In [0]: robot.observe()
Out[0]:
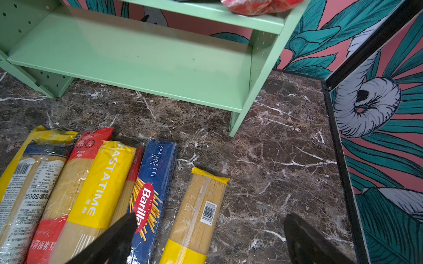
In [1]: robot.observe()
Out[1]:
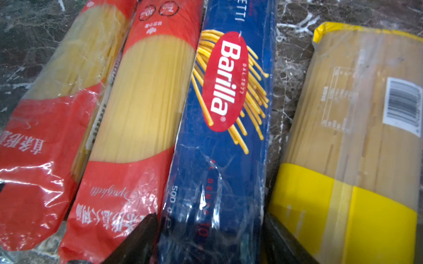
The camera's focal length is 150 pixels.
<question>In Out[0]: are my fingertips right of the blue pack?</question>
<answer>yes</answer>
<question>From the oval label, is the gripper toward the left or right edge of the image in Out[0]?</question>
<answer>right</answer>
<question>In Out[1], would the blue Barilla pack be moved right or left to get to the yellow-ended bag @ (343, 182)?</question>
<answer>right</answer>
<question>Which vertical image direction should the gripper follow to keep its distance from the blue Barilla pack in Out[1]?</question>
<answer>down</answer>
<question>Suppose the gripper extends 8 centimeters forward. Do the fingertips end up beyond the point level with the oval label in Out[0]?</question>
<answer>no</answer>
